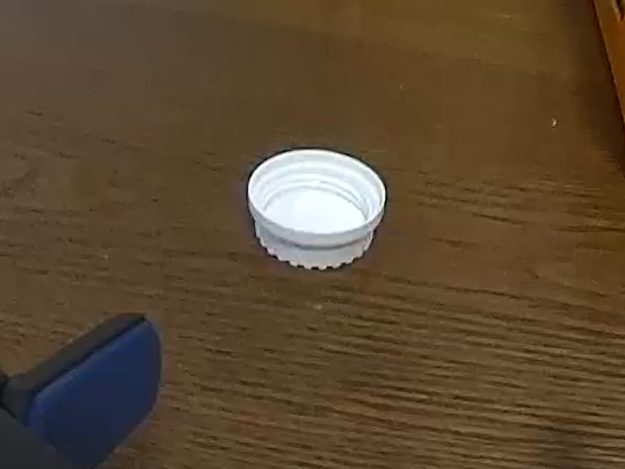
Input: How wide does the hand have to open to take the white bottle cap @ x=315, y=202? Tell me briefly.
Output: About 4.1 centimetres across.
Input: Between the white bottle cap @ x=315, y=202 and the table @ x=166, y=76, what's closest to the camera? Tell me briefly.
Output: The white bottle cap, I think.
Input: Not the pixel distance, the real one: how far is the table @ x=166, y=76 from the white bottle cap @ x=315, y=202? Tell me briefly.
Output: About 11.3 centimetres apart.
